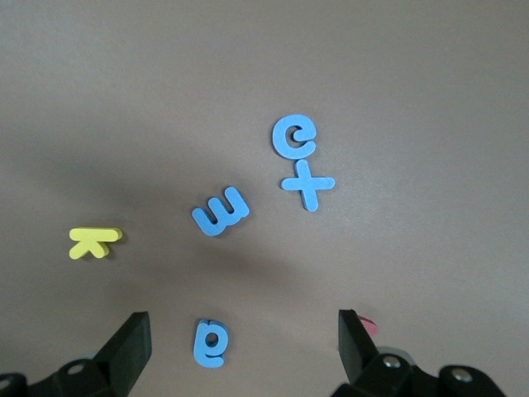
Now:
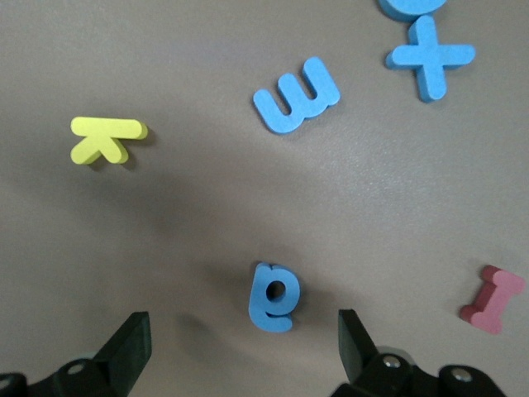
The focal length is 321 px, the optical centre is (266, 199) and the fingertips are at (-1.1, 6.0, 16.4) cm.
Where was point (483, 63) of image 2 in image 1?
[339, 188]
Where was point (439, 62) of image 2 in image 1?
[312, 188]
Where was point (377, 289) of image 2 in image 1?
[283, 334]
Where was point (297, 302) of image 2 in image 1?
[226, 346]
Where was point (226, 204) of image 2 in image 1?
[176, 281]
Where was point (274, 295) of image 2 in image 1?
[210, 342]
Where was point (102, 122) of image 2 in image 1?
[91, 232]
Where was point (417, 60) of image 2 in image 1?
[298, 187]
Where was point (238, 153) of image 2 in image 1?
[183, 248]
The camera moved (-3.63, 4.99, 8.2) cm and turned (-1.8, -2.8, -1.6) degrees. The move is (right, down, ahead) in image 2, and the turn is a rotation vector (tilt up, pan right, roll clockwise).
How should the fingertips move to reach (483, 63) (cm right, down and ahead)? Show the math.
In image 1: (339, 188)
Lens distortion: small
Without the rotation = (339, 188) rotated by (1.8, 2.8, 1.6) degrees = (356, 180)
Shift in x = 356 − 483 = -127 px
Pixels from centre = 356 − 266 = 90 px
Depth = (focal length × move right − pixels from centre × move ahead) ÷ shift = (321 × (-3.63) − 90 × 8.2) ÷ (-127) = (-1165.23 − 738) ÷ (-127) = -1903.23 ÷ (-127) = 15.0 cm
Right of the camera ≈ 10.3 cm
Down from the camera ≈ -6.5 cm
Offset = (right, down, depth) − fingertips = (10.3, -6.5, 15.0) − (-1.1, 6.0, 16.4) = (11.4, -12.5, -1.4) cm
Would closing now pinch that exact spot? no
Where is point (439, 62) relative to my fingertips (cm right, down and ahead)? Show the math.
In image 1: (312, 188)
Lens distortion: small
Without the rotation = (312, 188) rotated by (1.8, 2.8, 1.6) degrees = (329, 179)
Shift in y = 179 − 62 = 117 px
Pixels from centre = 179 − 199 = -20 px
Depth = (focal length × move down − pixels from centre × move ahead) ÷ shift = (321 × 4.99 − (-20) × 8.2) ÷ 117 = (1601.79 − (-164)) ÷ 117 = 1765.79 ÷ 117 = 15.1 cm
Right of the camera ≈ 8.3 cm
Down from the camera ≈ -6.5 cm
Offset = (right, down, depth) − fingertips = (8.3, -6.5, 15.1) − (-1.1, 6.0, 16.4) = (9.4, -12.5, -1.3) cm
Would closing now pinch that exact spot? no
